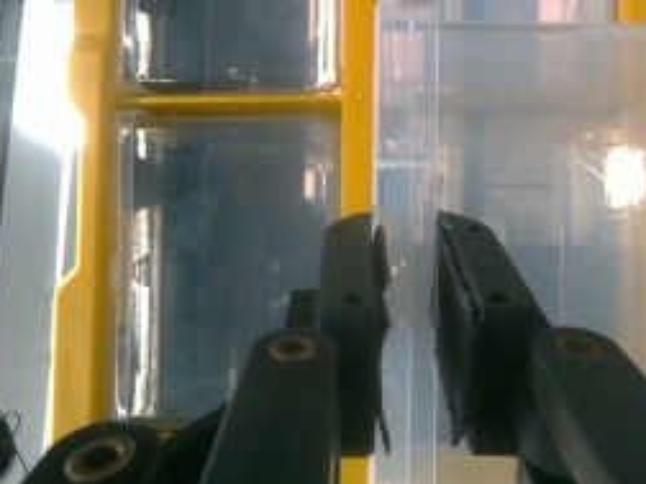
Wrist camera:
Is pixel column 306, row 352 nearer the camera than pixel column 534, row 203 is? Answer yes or no.
Yes.
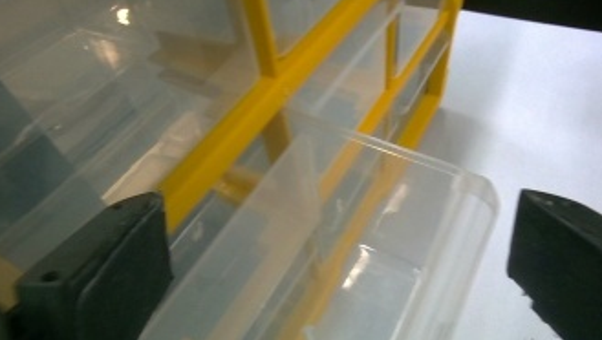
Is pixel column 257, row 94 nearer the camera than pixel column 601, row 63 is? Answer yes or no.
Yes.
